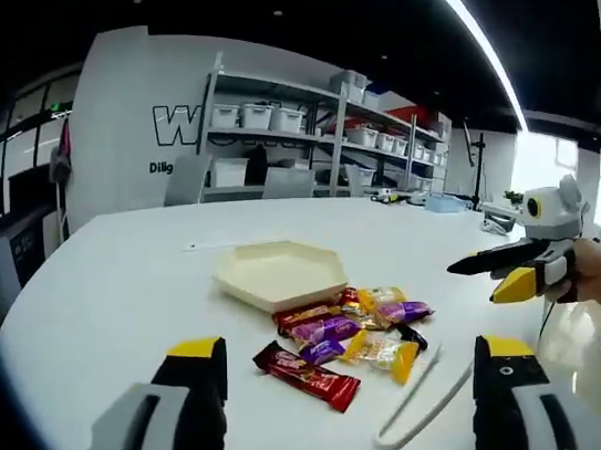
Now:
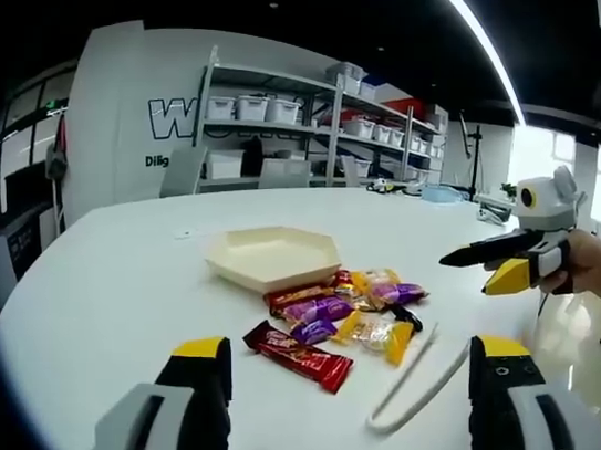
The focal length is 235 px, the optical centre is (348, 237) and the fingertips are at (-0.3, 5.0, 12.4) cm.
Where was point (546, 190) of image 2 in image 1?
[551, 200]
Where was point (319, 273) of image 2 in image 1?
[326, 292]
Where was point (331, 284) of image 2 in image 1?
[338, 302]
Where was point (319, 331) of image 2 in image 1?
[327, 351]
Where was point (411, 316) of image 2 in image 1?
[416, 335]
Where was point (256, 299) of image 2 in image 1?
[264, 318]
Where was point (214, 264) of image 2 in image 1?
[220, 281]
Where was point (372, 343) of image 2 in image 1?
[379, 362]
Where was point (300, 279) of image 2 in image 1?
[308, 298]
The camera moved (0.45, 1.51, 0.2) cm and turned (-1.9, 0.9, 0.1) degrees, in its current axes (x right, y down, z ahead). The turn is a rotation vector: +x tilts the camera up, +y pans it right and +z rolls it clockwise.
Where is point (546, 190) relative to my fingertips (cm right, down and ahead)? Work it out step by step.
Match in image 1: (551, 200)
Lens distortion: too large to triangulate
Depth ≈ 18.8 cm
Right of the camera ≈ 22.1 cm
Down from the camera ≈ -5.3 cm
Offset = (right, down, depth) - fingertips = (22.1, -5.3, 18.8) - (-0.3, 5.0, 12.4) = (22.4, -10.3, 6.4) cm
Would the fingertips close on that exact spot? no
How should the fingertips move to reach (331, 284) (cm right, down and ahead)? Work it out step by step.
Match in image 1: (338, 302)
Lens distortion: too large to triangulate
Depth ≈ 30.9 cm
Right of the camera = (x - centre x) * depth / focal length = (331 - 348) * 30.9 / 235 = -2.2 cm
Down from the camera = (y - centre y) * depth / focal length = (284 - 237) * 30.9 / 235 = 6.2 cm
Offset = (right, down, depth) - fingertips = (-2.2, 6.2, 30.9) - (-0.3, 5.0, 12.4) = (-1.9, 1.2, 18.5) cm
Would the fingertips close on that exact spot? no
